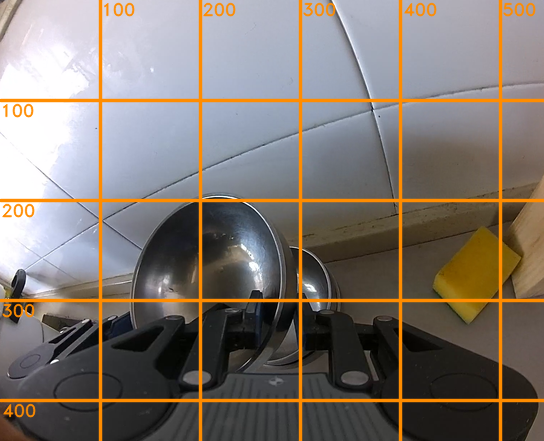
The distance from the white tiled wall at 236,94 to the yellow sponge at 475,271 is 24.1 cm.
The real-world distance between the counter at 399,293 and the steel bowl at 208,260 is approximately 19.5 cm.
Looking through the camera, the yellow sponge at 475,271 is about 18.1 cm away.
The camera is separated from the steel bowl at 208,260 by 16.9 cm.
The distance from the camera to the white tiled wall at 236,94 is 16.7 cm.
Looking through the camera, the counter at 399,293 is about 24.4 cm away.
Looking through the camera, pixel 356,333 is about 7.7 cm away.
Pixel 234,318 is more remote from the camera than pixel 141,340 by 2.2 cm.
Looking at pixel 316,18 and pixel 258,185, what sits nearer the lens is pixel 316,18.
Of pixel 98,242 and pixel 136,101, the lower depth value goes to pixel 136,101.
